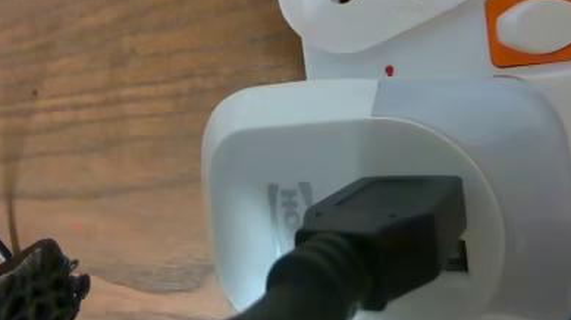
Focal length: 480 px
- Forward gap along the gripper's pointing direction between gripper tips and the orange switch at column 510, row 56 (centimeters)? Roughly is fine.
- 2 cm
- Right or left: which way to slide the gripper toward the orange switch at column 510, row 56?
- right
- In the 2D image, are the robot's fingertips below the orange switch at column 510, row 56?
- yes
